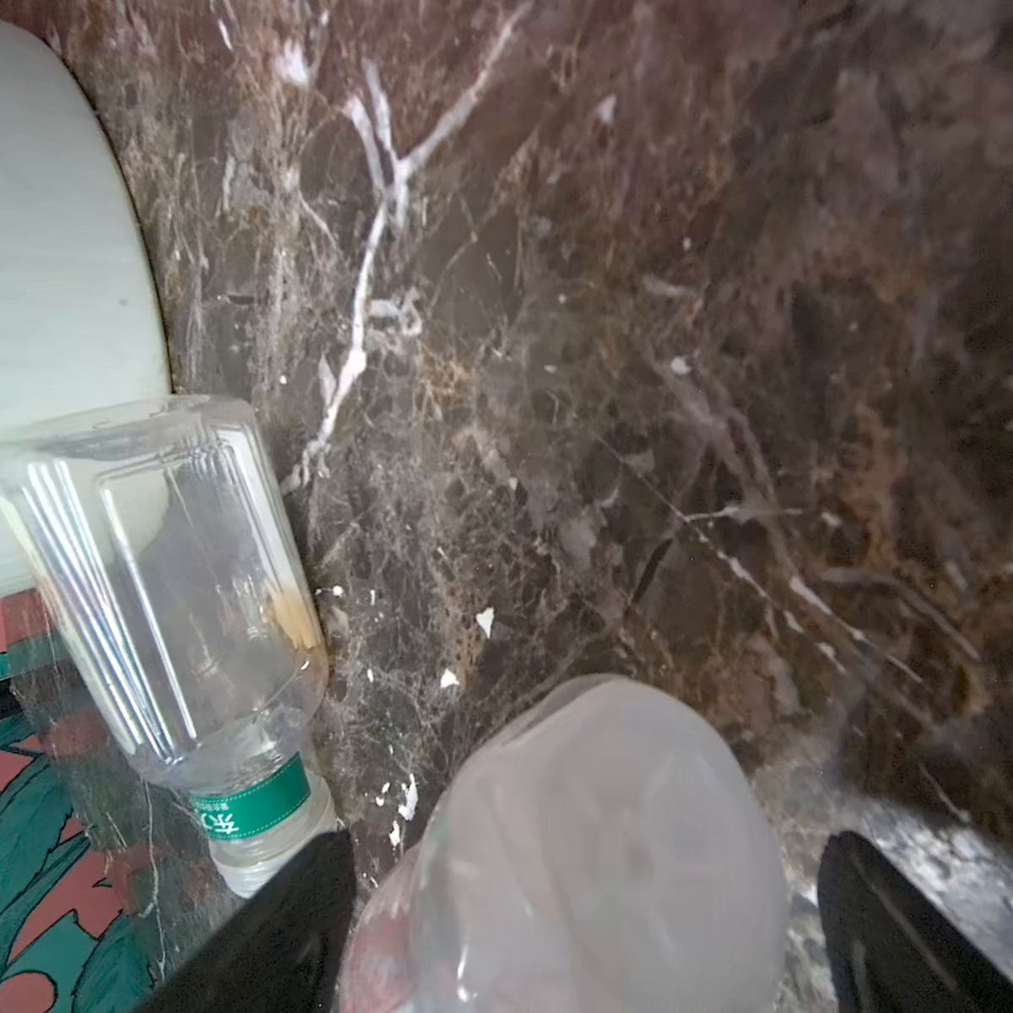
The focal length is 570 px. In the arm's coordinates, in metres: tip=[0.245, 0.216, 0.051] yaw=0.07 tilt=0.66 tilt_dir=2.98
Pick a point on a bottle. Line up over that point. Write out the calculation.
Bottle: at (135, 490)
Spot straight below the gripper: (581, 850)
Offset right in the image ≈ -0.129 m
Offset up in the image ≈ 0.041 m
Image right, in the arm's axes = (cos(yaw), sin(yaw)) = (cos(0.07), sin(0.07)) = (0.998, 0.070)
Image up, in the arm's axes = (-sin(yaw), cos(yaw)) = (-0.070, 0.998)
Move = offset right · image right + offset up · image up = -0.129 · (0.998, 0.070) + 0.041 · (-0.070, 0.998) = (-0.132, 0.032) m
New position = tip + move = (0.245, 0.216) + (-0.132, 0.032) = (0.113, 0.248) m
Distance to move = √((-0.132)² + 0.032²) = 0.136 m
Lined up before moving (within 0.02 m)? 0.136 ≥ 0.02, so no
